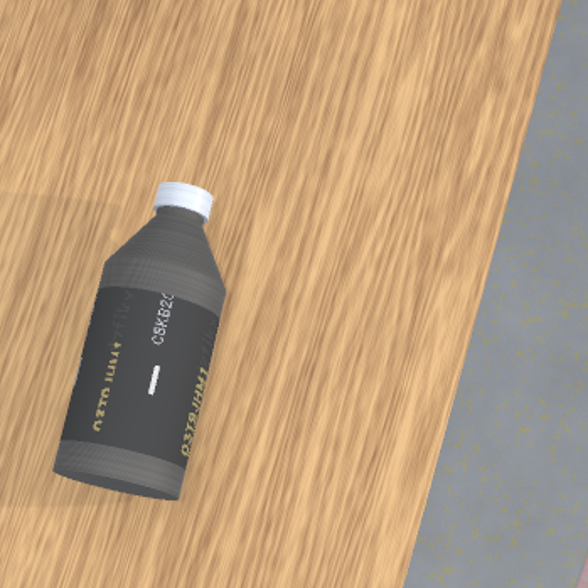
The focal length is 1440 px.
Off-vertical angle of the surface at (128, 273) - 62 deg
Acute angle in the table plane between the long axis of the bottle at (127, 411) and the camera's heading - 8 deg
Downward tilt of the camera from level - 76 deg
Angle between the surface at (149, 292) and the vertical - 86 deg
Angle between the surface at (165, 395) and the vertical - 58 deg
